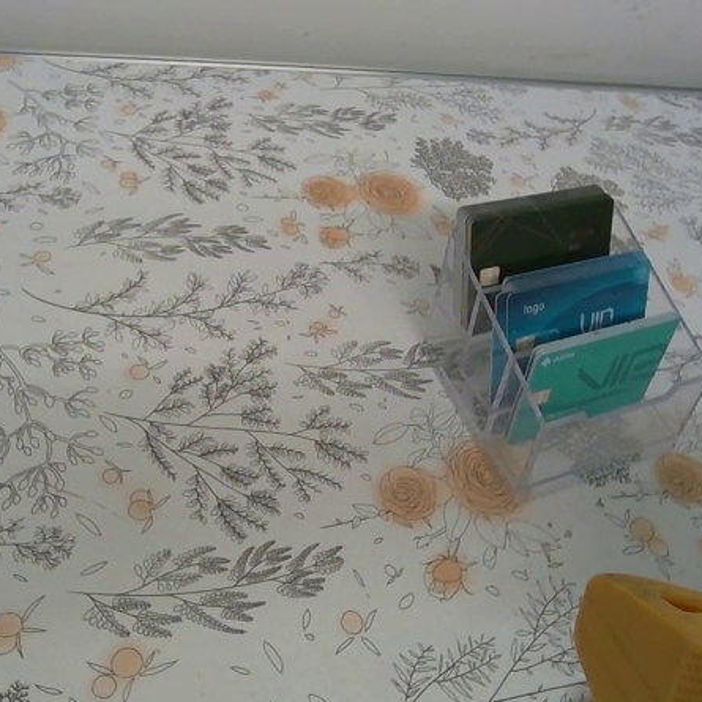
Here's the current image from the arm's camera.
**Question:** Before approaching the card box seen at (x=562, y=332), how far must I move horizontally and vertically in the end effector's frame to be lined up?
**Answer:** 13.7 centimetres right / 3.3 centimetres down

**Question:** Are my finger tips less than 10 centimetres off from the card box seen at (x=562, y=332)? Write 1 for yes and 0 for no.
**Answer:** 0

